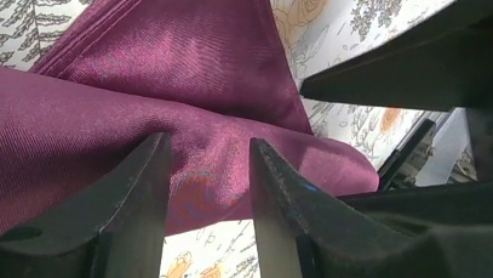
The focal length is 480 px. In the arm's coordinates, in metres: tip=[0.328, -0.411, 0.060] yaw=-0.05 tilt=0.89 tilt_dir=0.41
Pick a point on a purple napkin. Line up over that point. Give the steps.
Purple napkin: pixel (175, 52)
Where the gripper would land: (173, 126)
Error right in the picture: about 0.016 m
Error up in the picture: about 0.017 m
Picture right, in the arm's axes = (cos(yaw), sin(yaw)) = (cos(-0.05), sin(-0.05)) = (0.999, -0.050)
Picture up, in the arm's axes = (-sin(yaw), cos(yaw)) = (0.050, 0.999)
Move = error right * picture right + error up * picture up = 0.016 * (0.999, -0.050) + 0.017 * (0.050, 0.999) = (0.017, 0.016) m
New position = tip + move = (0.328, -0.411) + (0.017, 0.016) = (0.345, -0.395) m
Length of the move = sqrt(0.017^2 + 0.016^2) = 0.023 m
Lined up already (within 0.02 m)? 0.023 >= 0.02, so no
